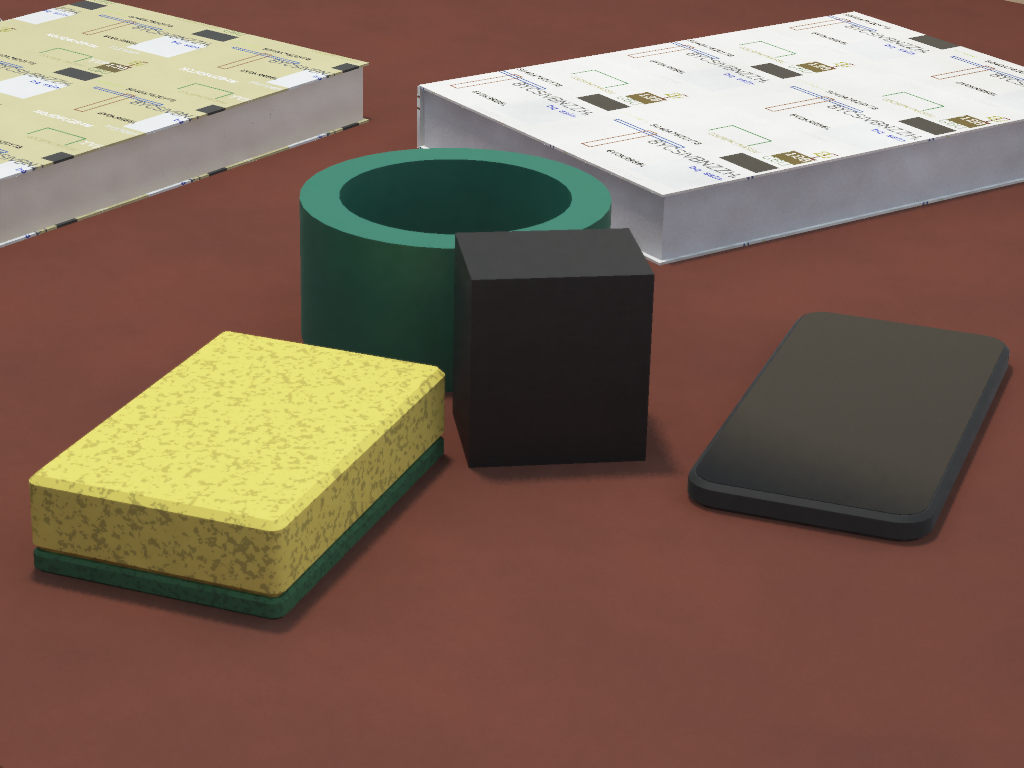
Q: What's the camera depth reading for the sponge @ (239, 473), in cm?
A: approximately 63.8 cm
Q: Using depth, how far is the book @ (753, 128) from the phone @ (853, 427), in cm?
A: approximately 24.1 cm
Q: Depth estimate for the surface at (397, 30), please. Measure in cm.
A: approximately 116.0 cm
